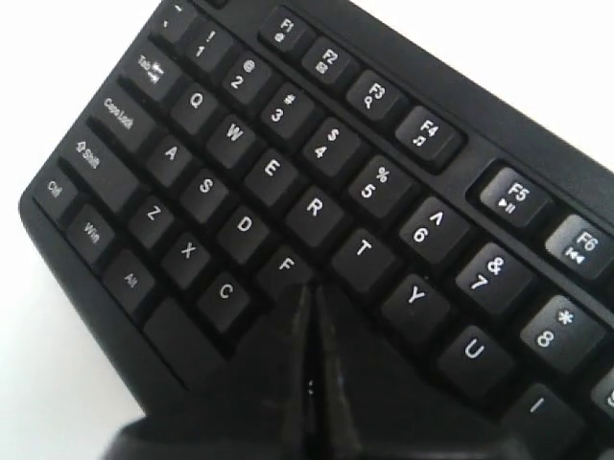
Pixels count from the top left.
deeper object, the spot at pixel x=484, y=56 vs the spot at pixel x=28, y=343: The spot at pixel x=28, y=343.
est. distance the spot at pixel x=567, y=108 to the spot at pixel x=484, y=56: 1.2 in.
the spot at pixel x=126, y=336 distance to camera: 6.4 in.
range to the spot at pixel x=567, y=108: 5.6 in.
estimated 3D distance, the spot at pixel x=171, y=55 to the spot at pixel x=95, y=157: 1.8 in.
